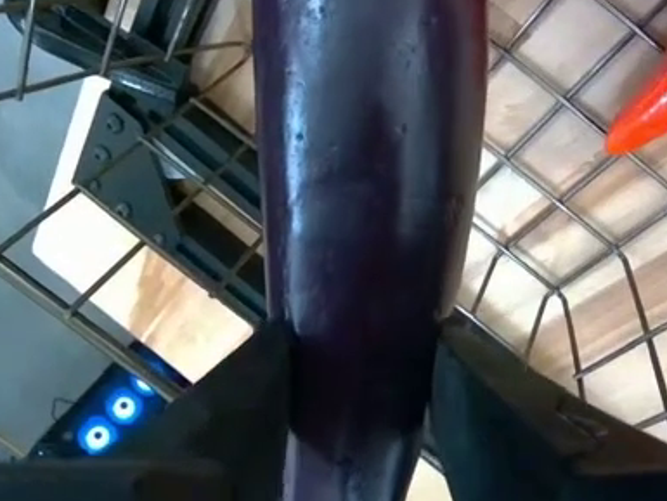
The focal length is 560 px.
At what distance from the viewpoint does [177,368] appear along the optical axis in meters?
0.366

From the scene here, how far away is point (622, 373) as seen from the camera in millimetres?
239

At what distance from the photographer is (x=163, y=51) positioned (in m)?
0.207

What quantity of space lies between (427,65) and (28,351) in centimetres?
267.7

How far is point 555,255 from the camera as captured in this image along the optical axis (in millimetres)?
220

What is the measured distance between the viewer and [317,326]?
9.3cm

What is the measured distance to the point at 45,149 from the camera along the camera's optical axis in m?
1.582

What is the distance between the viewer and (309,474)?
0.101m

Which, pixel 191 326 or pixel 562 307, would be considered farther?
pixel 191 326

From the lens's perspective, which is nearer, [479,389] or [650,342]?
[479,389]

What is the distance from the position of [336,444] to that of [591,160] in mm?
146

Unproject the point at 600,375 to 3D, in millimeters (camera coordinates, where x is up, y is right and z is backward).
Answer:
(-53, 114, -244)

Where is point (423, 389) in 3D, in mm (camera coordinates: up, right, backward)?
(-25, 16, -100)

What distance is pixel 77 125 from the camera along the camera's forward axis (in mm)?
273

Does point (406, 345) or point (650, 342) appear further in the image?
point (650, 342)

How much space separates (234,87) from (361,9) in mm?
160

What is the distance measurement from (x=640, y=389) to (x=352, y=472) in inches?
7.42

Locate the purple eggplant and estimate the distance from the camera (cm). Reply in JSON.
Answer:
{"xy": [359, 189], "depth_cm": 8.5}
